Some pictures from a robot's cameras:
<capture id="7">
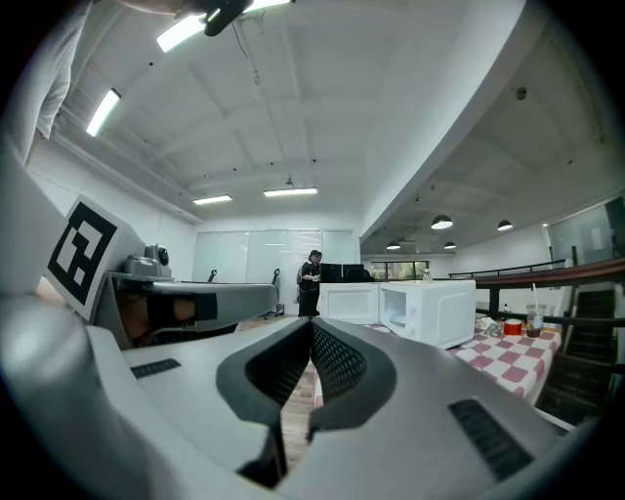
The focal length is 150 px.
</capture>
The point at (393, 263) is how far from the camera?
In this image, the depth of the point at (393, 263) is roughly 17.9 feet.
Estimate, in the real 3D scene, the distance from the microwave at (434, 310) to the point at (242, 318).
In the real scene, the microwave at (434, 310) and the point at (242, 318) are separated by 1.9 feet, point to point.
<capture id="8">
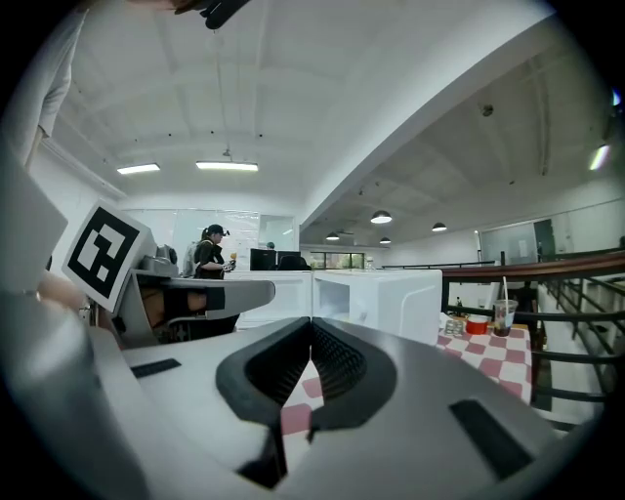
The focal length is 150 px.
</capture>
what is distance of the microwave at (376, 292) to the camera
By my estimate, the microwave at (376, 292) is 0.9 feet from the camera.
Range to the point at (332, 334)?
From the viewpoint of this photo, the point at (332, 334) is 0.3 feet away.
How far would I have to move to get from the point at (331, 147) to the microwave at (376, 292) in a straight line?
The point at (331, 147) and the microwave at (376, 292) sit about 8.5 feet from each other.
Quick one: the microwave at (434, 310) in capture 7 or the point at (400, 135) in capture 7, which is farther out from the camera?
From the camera's viewpoint, the farther of the point at (400, 135) in capture 7 and the microwave at (434, 310) in capture 7 is the point at (400, 135) in capture 7.
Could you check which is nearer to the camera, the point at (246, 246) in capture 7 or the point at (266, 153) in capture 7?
For the point at (246, 246) in capture 7 versus the point at (266, 153) in capture 7, closer to the camera is the point at (266, 153) in capture 7.
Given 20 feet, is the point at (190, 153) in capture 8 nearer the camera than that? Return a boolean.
True
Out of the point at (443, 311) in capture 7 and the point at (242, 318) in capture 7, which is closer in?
In the comparison between the point at (443, 311) in capture 7 and the point at (242, 318) in capture 7, the closer to the camera is the point at (242, 318) in capture 7.
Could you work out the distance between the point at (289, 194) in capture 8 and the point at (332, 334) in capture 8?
The distance of the point at (289, 194) in capture 8 from the point at (332, 334) in capture 8 is about 13.5 feet.
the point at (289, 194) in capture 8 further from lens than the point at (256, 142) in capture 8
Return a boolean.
True
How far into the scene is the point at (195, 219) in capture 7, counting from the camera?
Seen from the camera, the point at (195, 219) in capture 7 lies at a depth of 14.0 feet.
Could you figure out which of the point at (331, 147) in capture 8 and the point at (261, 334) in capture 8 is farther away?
Of the point at (331, 147) in capture 8 and the point at (261, 334) in capture 8, the one with the larger depth is the point at (331, 147) in capture 8.
